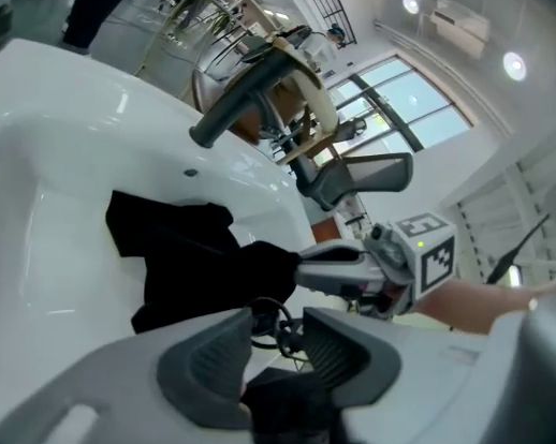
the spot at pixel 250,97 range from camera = 189 mm
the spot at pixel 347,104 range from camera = 4267 mm
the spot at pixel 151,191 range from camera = 218 mm
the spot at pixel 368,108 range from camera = 3971 mm
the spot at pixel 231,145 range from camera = 303 mm
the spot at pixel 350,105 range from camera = 4245 mm
